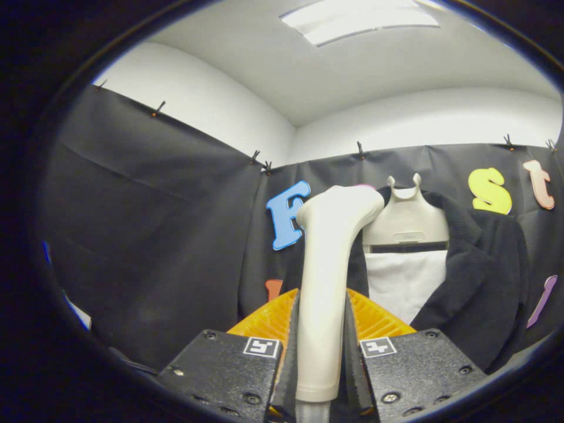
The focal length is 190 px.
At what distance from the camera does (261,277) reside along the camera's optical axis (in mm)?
805

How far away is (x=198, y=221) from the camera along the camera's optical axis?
0.759 meters

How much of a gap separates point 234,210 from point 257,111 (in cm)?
148.6

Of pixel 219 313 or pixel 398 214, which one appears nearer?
pixel 398 214

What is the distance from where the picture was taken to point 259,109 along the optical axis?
70.33 inches

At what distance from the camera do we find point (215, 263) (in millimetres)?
769

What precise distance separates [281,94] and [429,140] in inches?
63.78

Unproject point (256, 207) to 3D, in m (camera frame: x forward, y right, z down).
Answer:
(0.994, -0.136, -0.026)

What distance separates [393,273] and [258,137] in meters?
1.841

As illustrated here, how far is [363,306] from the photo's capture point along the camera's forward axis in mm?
100

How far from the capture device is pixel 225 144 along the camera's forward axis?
920 millimetres

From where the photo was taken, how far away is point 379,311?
89 mm

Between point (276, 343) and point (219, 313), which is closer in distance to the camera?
point (276, 343)

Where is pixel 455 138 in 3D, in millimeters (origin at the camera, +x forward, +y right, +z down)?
(779, 1138, -602)

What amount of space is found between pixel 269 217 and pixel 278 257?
246mm

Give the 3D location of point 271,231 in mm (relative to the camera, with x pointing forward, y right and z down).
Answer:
(915, -52, 111)

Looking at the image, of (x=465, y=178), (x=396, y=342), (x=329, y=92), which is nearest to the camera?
(x=396, y=342)

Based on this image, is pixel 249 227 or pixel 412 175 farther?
pixel 249 227

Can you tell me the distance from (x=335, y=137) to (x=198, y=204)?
4.802 feet

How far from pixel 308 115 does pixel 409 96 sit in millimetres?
1227

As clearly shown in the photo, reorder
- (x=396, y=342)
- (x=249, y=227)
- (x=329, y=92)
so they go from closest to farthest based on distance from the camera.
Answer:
(x=396, y=342)
(x=249, y=227)
(x=329, y=92)

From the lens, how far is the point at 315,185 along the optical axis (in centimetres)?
90.8

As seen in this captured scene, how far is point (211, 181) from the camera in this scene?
835 millimetres
